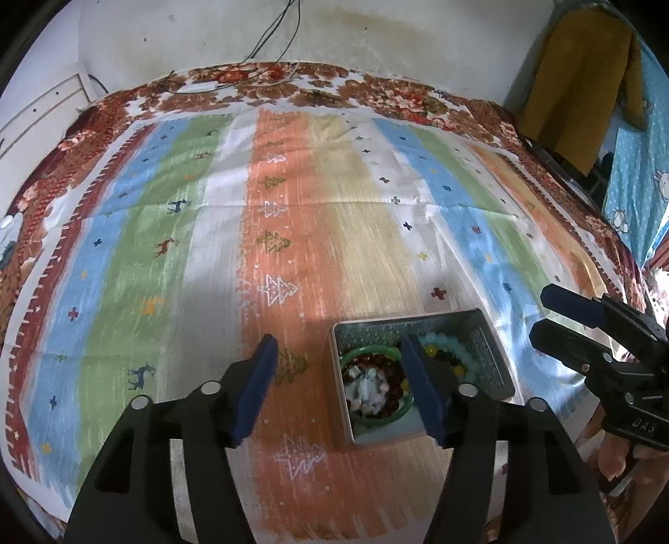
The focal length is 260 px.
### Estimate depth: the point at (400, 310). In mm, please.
Approximately 278 mm.

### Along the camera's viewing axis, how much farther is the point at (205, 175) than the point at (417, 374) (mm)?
Approximately 267 mm.

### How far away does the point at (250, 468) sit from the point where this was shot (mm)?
Approximately 150 mm.

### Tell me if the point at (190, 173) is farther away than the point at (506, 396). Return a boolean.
True

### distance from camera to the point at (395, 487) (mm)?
Approximately 158 mm.

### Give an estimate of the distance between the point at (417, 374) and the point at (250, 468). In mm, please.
Approximately 159 mm.

